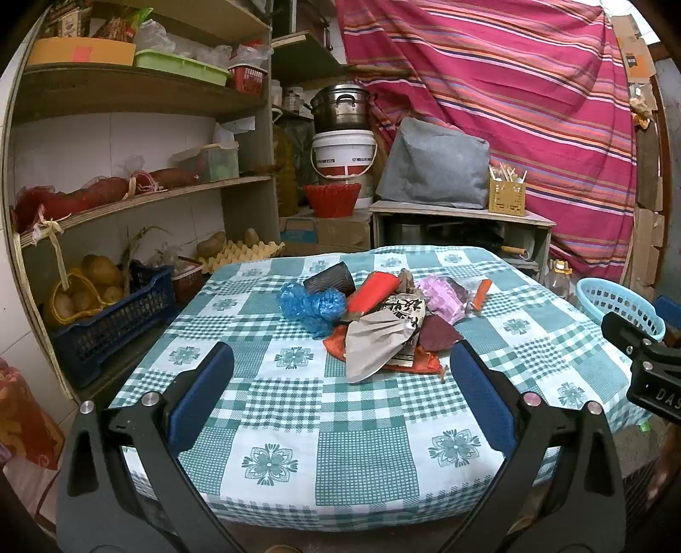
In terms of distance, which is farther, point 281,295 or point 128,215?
point 128,215

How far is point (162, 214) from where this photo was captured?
2.301ft

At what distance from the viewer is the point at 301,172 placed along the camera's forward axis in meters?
1.221

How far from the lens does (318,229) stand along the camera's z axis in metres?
0.944

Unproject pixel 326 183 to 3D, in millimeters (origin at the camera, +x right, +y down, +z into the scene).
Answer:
(-63, -392, 1139)

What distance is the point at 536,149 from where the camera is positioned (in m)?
0.940

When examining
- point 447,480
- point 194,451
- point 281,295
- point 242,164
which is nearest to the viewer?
point 447,480

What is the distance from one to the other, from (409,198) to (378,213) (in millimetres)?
212

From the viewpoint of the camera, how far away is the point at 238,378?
0.885ft

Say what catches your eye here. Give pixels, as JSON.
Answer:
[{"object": "blue basket", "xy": [619, 309]}]

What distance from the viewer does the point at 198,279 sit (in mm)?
626

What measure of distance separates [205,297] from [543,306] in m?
0.629

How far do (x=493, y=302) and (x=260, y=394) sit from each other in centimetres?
38.5

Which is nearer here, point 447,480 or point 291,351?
point 447,480

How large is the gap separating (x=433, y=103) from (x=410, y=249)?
37.00 inches

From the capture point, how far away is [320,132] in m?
1.076

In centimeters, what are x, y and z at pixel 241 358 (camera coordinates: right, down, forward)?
(-12.5, 11.2, 30.4)

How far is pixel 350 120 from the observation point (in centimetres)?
102.2
